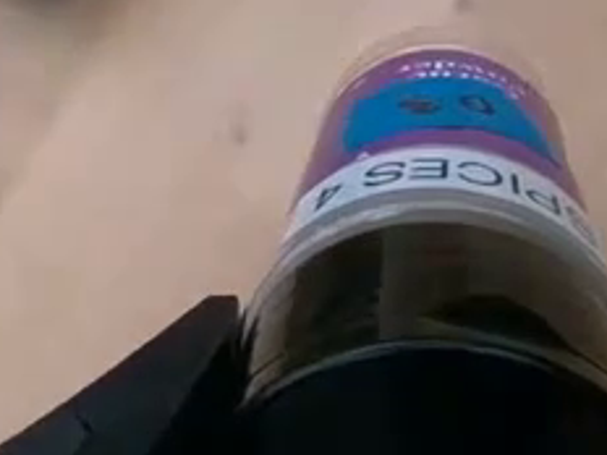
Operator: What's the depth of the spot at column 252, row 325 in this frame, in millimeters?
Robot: 93 mm.
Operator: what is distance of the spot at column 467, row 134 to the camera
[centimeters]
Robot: 10.6 cm.
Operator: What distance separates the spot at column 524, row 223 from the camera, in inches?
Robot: 3.5 in.
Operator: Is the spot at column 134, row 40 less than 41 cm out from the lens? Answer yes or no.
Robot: Yes.
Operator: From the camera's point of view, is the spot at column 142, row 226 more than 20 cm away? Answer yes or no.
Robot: Yes.
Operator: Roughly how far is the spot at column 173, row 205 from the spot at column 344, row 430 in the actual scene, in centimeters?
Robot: 22.0 cm.
